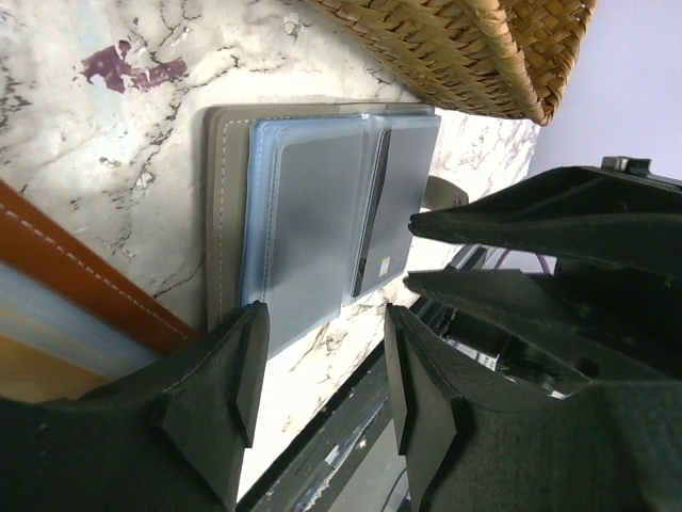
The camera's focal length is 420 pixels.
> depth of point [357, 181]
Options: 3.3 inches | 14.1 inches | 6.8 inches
6.8 inches
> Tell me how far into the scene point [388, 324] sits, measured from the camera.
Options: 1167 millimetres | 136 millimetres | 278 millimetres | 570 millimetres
136 millimetres
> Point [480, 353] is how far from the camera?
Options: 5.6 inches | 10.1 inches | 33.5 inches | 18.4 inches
18.4 inches
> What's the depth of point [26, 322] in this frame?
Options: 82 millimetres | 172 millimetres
82 millimetres
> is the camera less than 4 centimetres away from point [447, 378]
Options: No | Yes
No
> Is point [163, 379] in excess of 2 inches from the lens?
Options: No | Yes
Yes
